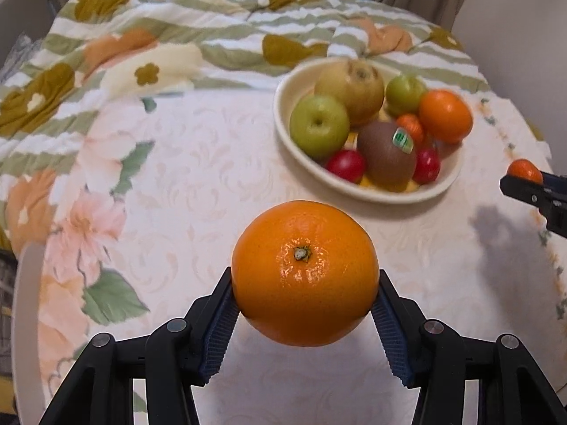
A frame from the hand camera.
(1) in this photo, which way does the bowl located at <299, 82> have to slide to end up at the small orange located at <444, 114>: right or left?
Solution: right
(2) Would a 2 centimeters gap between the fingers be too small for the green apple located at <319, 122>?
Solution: Yes
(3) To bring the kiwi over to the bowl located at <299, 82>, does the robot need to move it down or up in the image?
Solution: up
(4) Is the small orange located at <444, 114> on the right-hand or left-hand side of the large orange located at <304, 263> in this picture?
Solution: right
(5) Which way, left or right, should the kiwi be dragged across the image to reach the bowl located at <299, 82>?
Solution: left
